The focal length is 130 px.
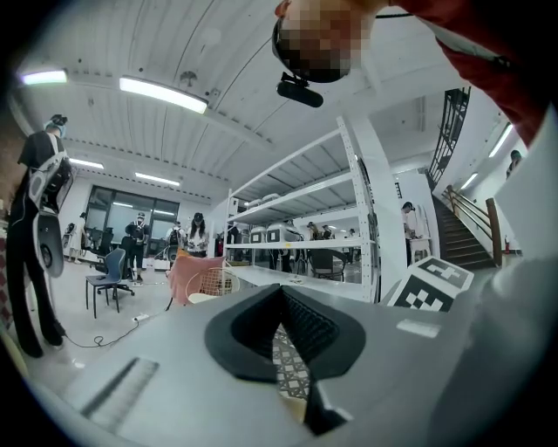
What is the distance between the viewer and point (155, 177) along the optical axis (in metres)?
2.481

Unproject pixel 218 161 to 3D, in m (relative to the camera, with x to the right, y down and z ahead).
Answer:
(-1.266, -1.338, 2.640)

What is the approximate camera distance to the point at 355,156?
731 mm

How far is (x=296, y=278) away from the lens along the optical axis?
121.8 cm

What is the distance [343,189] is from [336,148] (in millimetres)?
403

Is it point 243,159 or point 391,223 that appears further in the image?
point 243,159

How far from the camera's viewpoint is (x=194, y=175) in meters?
2.980

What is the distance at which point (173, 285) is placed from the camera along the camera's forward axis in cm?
122.3

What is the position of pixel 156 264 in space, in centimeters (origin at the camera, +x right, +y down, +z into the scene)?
(-372.7, 135.1, 317.0)

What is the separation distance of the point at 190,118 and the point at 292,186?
6.312 feet

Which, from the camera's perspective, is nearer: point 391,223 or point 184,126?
point 391,223

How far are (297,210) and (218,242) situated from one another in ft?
13.155

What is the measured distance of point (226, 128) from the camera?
5.335 feet

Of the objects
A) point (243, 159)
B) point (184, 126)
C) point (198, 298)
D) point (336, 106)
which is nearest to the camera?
point (198, 298)

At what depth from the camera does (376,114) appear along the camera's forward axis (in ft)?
3.650

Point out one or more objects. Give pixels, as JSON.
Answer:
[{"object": "staircase", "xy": [462, 236]}, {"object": "floor cable", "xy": [97, 339]}, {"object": "wheeled office chair", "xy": [112, 278]}]

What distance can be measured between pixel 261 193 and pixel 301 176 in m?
0.721

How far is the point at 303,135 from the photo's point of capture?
1980 mm
